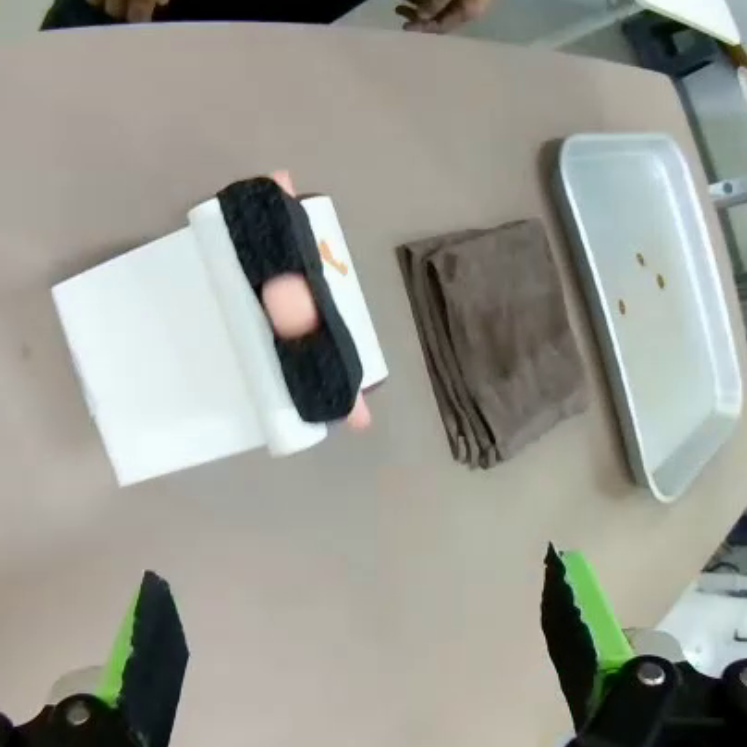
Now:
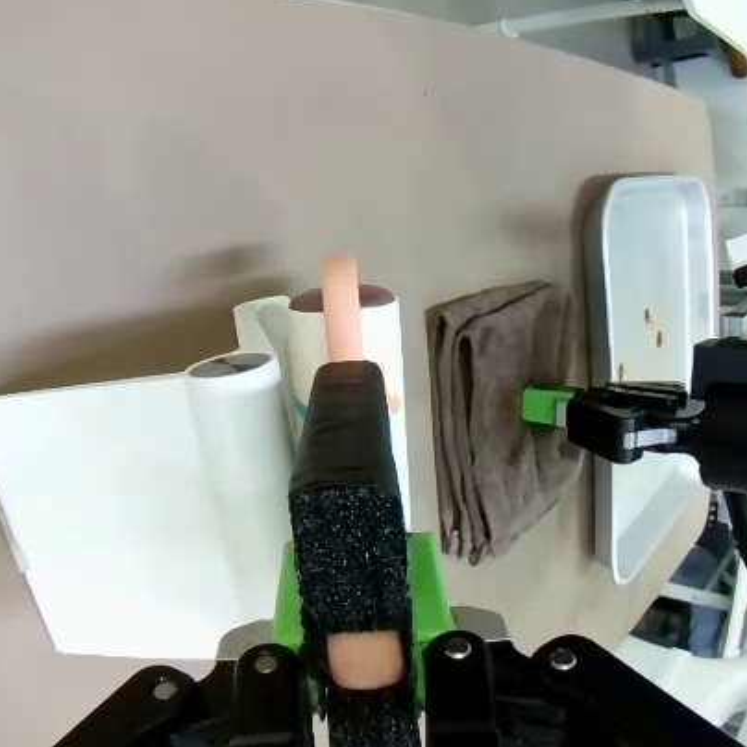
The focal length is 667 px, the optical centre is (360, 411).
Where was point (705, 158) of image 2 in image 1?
[678, 123]
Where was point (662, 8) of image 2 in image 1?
[627, 13]
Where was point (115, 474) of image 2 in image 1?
[153, 310]
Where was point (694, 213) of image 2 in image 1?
[671, 169]
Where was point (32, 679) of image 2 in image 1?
[100, 510]
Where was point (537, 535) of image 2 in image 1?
[558, 453]
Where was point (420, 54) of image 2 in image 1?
[365, 53]
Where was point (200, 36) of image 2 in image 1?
[190, 54]
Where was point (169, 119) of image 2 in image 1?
[176, 108]
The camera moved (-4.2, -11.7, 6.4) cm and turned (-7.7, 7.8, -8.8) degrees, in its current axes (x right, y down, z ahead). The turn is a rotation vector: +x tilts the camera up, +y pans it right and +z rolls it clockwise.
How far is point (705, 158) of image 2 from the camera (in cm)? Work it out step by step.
Same point in image 1: (678, 123)
Lens distortion: too large to triangulate
Depth ≈ 72.4 cm
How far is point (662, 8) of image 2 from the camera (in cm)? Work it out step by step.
Same point in image 1: (627, 13)
Lens distortion: too large to triangulate
Depth ≈ 98.7 cm
